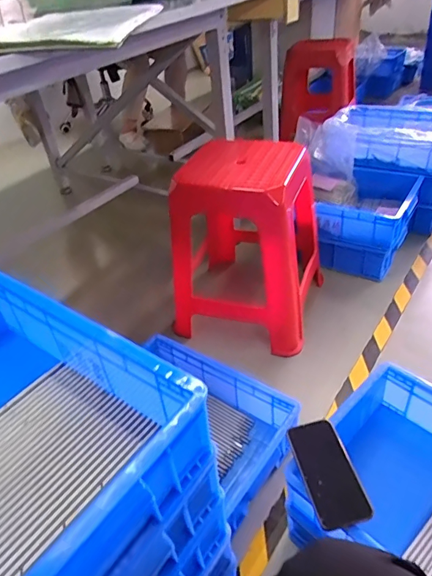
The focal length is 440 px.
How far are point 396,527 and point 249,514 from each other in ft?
0.840

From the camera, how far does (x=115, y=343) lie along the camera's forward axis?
0.473 metres

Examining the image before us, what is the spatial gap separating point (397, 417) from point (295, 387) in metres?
0.299

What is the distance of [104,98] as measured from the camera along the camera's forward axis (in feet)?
8.120

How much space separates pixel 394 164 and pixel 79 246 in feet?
4.538

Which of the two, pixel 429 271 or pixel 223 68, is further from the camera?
pixel 429 271

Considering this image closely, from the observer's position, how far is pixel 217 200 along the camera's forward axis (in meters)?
0.978

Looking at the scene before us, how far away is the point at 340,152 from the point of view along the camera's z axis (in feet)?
4.495

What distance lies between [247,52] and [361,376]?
2151 mm

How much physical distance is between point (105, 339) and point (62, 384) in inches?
5.14

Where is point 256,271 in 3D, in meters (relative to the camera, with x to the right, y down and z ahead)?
(0.132, -0.054, 1.432)

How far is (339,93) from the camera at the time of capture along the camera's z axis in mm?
1985

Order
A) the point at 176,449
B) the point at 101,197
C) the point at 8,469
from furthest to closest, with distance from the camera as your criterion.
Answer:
1. the point at 101,197
2. the point at 8,469
3. the point at 176,449

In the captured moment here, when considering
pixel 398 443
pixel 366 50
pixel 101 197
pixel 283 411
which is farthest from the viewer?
pixel 366 50

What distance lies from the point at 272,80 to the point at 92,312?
55.50 inches

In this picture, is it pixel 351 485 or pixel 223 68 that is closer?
pixel 351 485

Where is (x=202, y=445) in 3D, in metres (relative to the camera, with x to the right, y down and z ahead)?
(-0.014, 0.165, 0.461)

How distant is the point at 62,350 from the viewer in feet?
1.880

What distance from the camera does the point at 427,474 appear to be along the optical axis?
736mm

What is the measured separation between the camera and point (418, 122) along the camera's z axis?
145.3 centimetres

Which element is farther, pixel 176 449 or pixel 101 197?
pixel 101 197

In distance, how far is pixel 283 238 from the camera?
3.262 feet

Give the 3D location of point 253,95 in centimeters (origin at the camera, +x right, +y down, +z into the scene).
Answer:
(18.6, -95.1, 219.6)
